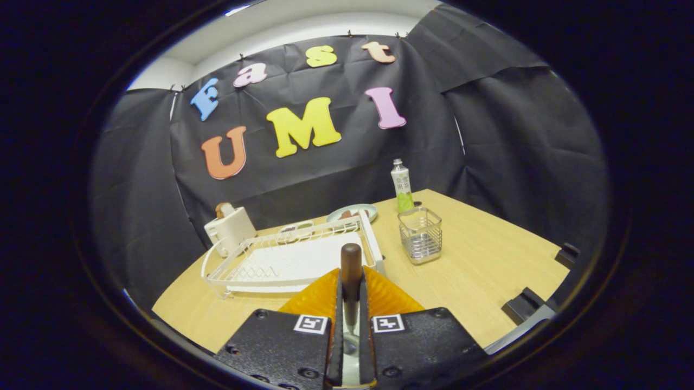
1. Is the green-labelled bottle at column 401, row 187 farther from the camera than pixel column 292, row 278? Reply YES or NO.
YES
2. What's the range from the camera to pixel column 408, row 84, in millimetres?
780 mm or so.
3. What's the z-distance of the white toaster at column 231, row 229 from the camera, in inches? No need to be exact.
About 20 in from the camera.
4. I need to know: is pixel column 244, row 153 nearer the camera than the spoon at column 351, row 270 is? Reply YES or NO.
NO
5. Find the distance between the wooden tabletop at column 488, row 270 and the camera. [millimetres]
Maybe 222 mm.
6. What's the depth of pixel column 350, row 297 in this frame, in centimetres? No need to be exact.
I'd estimate 11 cm.
